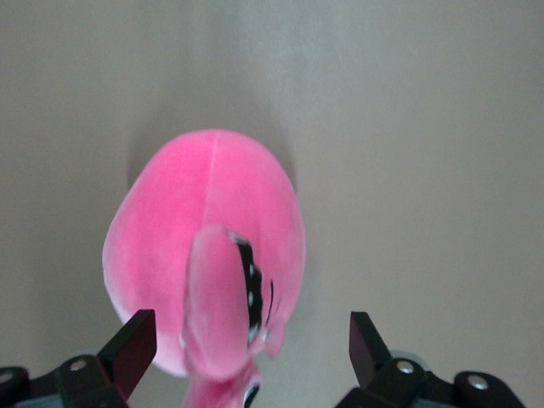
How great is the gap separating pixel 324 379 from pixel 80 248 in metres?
0.282

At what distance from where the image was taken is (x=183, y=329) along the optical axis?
0.164 meters

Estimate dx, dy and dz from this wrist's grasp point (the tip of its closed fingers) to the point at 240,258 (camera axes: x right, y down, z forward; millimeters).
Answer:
(-8, -35, 9)

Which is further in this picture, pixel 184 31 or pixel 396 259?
pixel 396 259

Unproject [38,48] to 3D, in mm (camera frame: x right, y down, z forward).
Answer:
(-189, -128, 262)

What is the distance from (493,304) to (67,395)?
384 mm

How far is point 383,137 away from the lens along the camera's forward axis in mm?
288

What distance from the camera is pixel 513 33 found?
0.270m

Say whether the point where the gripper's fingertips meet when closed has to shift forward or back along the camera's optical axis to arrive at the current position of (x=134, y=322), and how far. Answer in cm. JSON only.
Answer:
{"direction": "back", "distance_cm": 2.9}

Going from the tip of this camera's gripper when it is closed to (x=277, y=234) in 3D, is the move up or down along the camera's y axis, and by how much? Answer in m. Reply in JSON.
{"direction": "up", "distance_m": 0.046}

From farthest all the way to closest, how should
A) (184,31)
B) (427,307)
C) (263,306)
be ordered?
(427,307) > (184,31) > (263,306)

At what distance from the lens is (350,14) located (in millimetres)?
263

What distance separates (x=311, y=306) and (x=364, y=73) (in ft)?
0.730

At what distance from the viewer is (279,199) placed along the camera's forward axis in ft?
0.674

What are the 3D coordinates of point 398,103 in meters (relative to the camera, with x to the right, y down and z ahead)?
(0.106, -0.090, 0.281)

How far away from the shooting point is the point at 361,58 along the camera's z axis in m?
0.271

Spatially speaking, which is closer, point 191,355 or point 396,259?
point 191,355

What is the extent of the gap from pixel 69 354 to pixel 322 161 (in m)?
0.313

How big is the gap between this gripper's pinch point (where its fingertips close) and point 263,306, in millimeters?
25

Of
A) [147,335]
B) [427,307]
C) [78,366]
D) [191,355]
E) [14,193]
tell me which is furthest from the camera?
[427,307]

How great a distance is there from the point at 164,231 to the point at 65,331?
0.799ft

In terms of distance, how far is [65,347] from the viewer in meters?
0.331

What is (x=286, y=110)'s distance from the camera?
0.915 feet

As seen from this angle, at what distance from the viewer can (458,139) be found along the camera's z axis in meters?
0.290

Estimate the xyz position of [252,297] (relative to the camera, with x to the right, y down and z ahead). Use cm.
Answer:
(-1.2, 4.9, 17.9)

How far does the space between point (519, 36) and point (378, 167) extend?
0.154 meters
